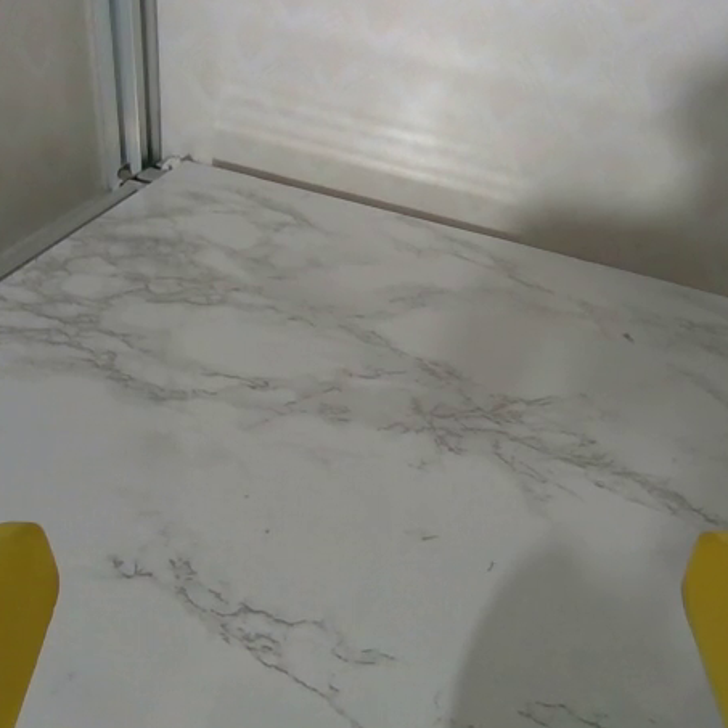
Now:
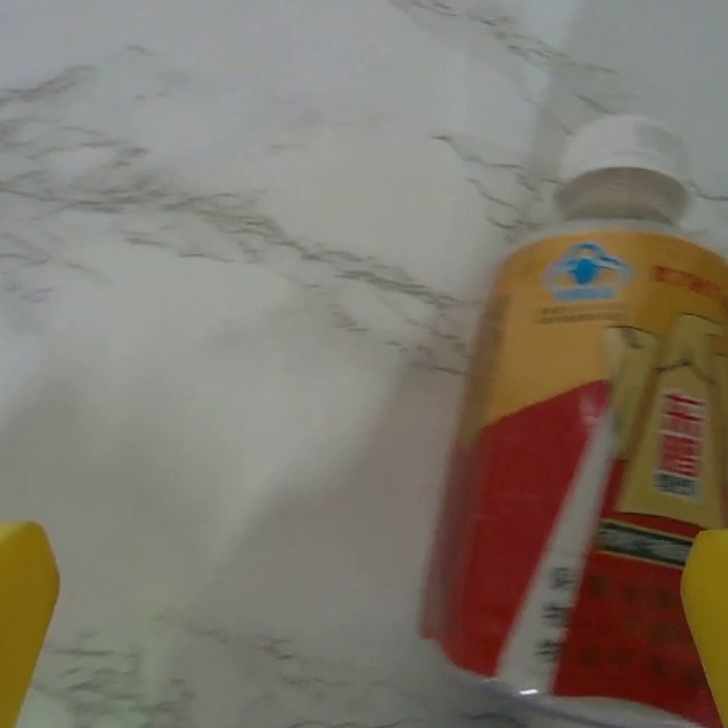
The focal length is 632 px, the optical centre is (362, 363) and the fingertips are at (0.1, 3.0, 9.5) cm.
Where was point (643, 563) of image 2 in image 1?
out of view
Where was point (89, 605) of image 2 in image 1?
[599, 693]
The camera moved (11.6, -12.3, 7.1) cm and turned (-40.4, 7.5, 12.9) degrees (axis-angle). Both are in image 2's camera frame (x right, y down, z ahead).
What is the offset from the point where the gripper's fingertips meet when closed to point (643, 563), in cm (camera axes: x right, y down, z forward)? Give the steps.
Same point in image 1: out of view, so can't triangulate
Depth by eye ≈ 11.1 cm
Right of the camera = (x - centre x) * depth / focal length = (643 - 362) * 11.1 / 632 = 4.9 cm
Down from the camera = (y - centre y) * depth / focal length = (563 - 363) * 11.1 / 632 = 3.5 cm
Offset = (right, down, depth) - fingertips = (4.9, 3.5, 11.1) - (0.1, 3.0, 9.5) = (4.8, 0.5, 1.6) cm
Between the fingers? maybe
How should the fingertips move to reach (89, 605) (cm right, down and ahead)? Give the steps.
Same point in image 1: (599, 693)
Lens distortion: small
With the camera's turn undone = (599, 693) rotated by (40.4, -7.5, -12.9) degrees = (505, 173)
Shift in y = 173 - 605 = -432 px
Pixels from centre = 173 - 363 = -190 px
Depth = (focal length * move down - pixels from centre * move ahead) / shift = (632 * (-12.3) - (-190) * 7.1) / (-432) = (-7773.6 - (-1349)) / (-432) = -6424.6 / (-432) = 14.9 cm
Right of the camera = (x - centre x) * depth / focal length = (89 - 362) * 14.9 / 632 = -6.4 cm
Down from the camera = (y - centre y) * depth / focal length = (605 - 363) * 14.9 / 632 = 5.7 cm
Offset = (right, down, depth) - fingertips = (-6.4, 5.7, 14.9) - (0.1, 3.0, 9.5) = (-6.5, 2.7, 5.4) cm
Between the fingers? no
